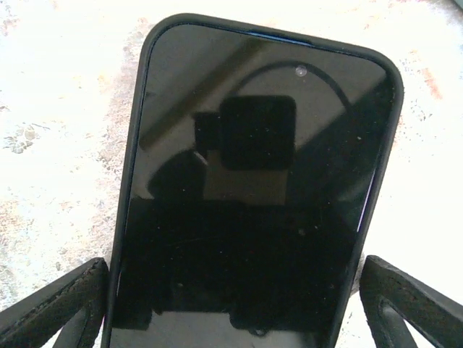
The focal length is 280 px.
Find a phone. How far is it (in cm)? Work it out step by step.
Pixel: (246, 181)
Edge pixels: (122, 176), (370, 218)
Apparent span = √((370 − 122)² + (218 − 176)²) = 252 px
Actual span ≈ 7.8 cm
Depth = focal length × actual span / apparent span = 280 × 7.8 / 252 = 8.7 cm
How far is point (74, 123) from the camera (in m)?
0.092
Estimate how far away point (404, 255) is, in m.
0.096
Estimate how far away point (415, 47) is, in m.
0.087
